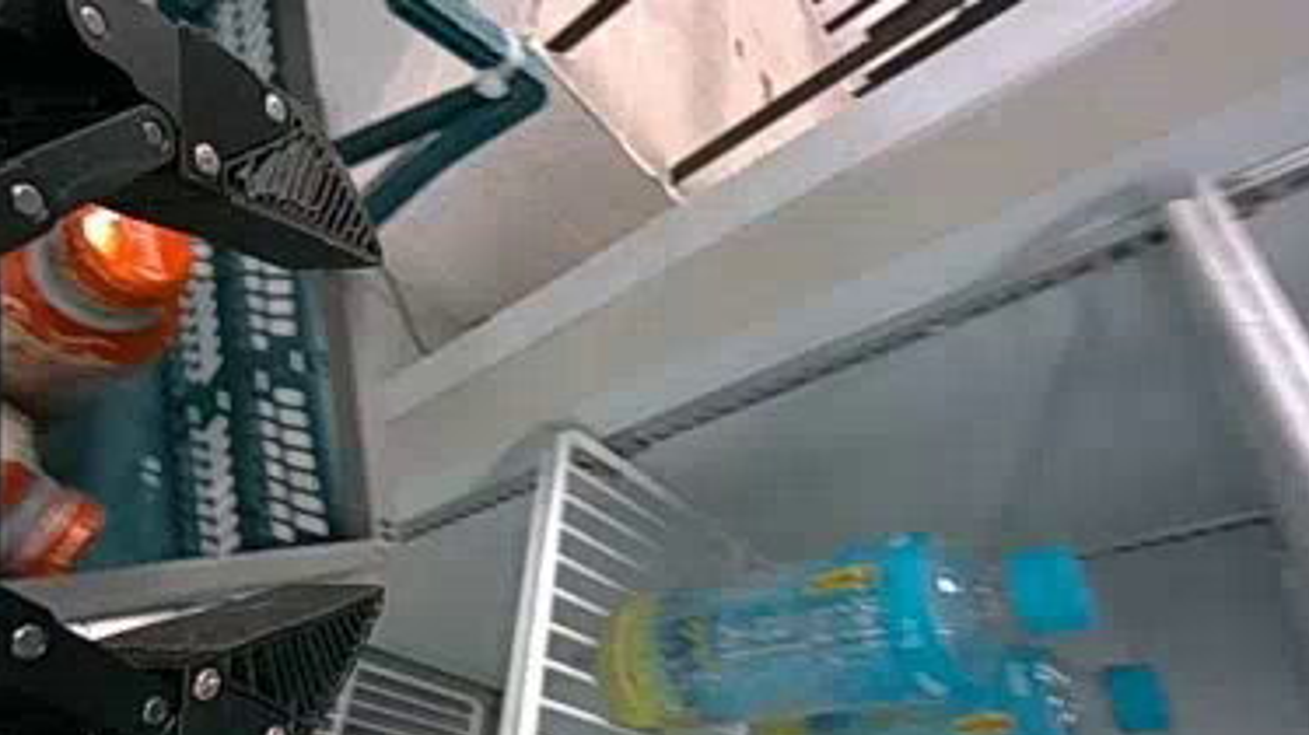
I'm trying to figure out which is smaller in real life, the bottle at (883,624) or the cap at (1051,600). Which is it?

cap

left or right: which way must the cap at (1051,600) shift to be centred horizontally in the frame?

left

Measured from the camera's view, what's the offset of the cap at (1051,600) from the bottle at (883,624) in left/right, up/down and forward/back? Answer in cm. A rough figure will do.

right 6, up 1, back 1

